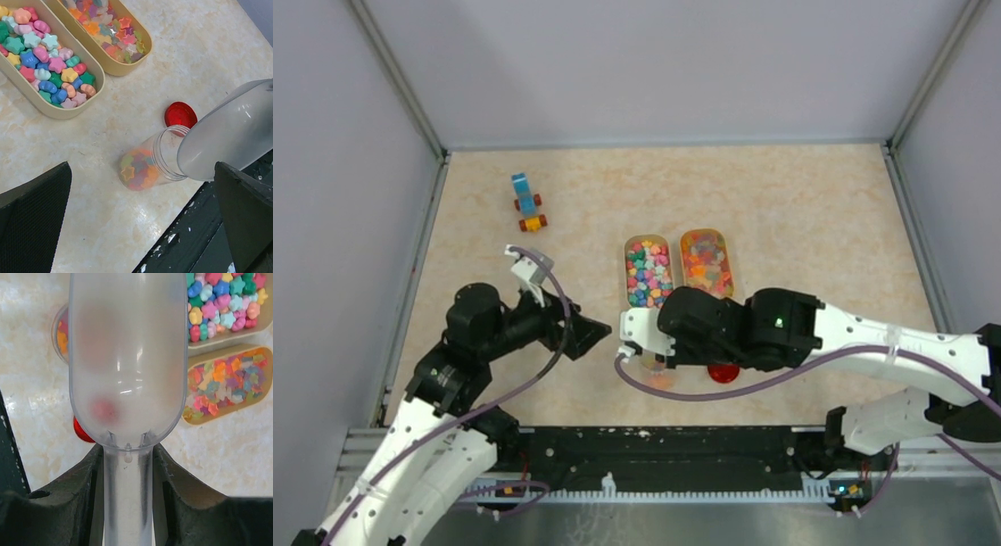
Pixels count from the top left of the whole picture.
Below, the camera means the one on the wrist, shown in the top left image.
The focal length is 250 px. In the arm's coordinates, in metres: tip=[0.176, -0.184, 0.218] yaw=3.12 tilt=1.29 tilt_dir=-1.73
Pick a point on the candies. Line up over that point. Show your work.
Candies: pixel (40, 54)
Where the gripper would land: (76, 205)
Error right in the picture ~ -0.075 m
Error up in the picture ~ 0.188 m
Picture right, in the arm's axes = (cos(yaw), sin(yaw)) = (cos(3.12), sin(3.12)) = (-1.000, 0.022)
Picture up, in the arm's axes = (-sin(yaw), cos(yaw)) = (-0.022, -1.000)
Move = error right * picture right + error up * picture up = -0.075 * (-1.000, 0.022) + 0.188 * (-0.022, -1.000) = (0.071, -0.190) m
New position = tip + move = (0.176, -0.184) + (0.071, -0.190) = (0.247, -0.374) m
Length of the move = sqrt(0.071**2 + (-0.190)**2) = 0.203 m
Already lined up (within 0.02 m)? 0.203 >= 0.02, so no
